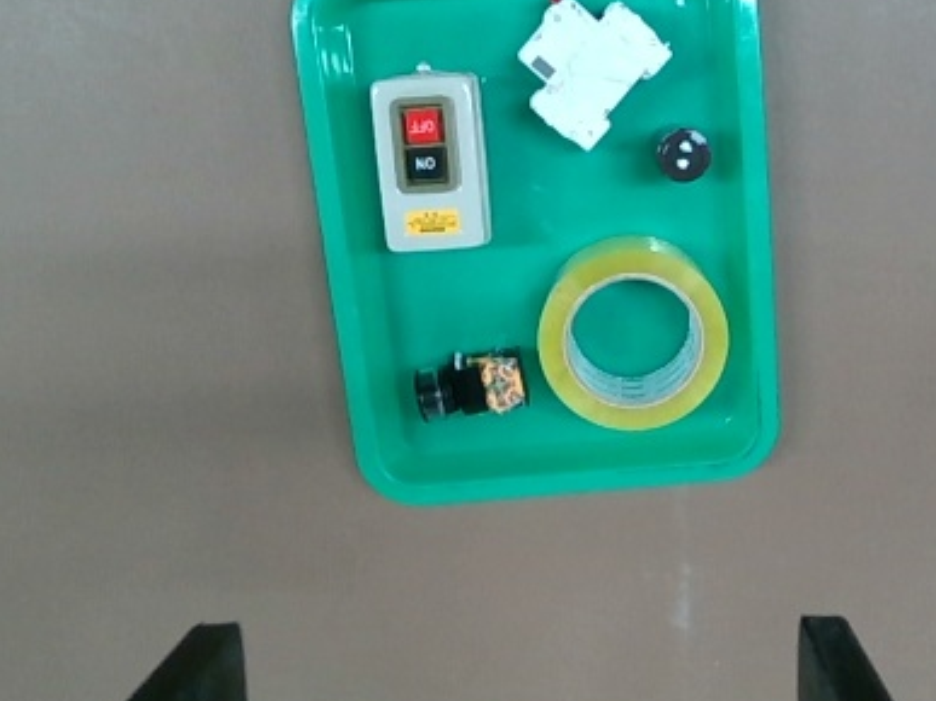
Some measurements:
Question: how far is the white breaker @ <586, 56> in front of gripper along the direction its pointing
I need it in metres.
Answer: approx. 0.376 metres

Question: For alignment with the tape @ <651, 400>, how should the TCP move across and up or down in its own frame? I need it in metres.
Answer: right 0.049 metres, down 0.043 metres

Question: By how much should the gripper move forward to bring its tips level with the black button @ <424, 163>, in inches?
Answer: approx. 14.4 inches

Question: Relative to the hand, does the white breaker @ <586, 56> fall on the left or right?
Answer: right

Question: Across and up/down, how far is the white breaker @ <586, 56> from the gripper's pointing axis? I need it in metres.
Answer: right 0.010 metres, up 0.157 metres

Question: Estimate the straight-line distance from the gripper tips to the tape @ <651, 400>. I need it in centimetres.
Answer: approx. 40.3 centimetres

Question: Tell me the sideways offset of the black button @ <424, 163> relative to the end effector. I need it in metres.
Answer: left 0.080 metres

